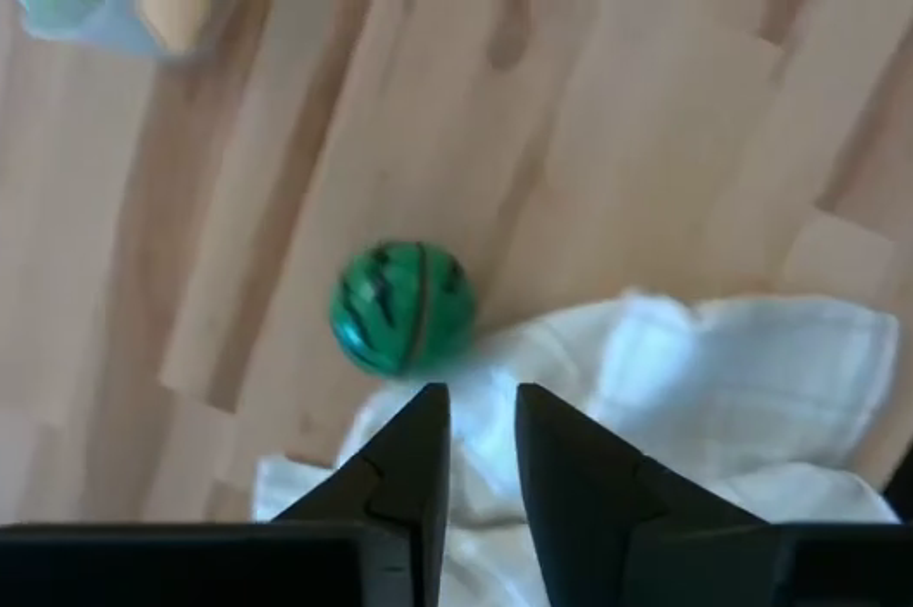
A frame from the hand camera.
distance from camera to the striped green melon near (404, 299)?

21.9cm

Camera distance of the white checked cloth?

23.8cm

How wide should I open the fingers to get around the striped green melon near (404, 299)?

5.7cm

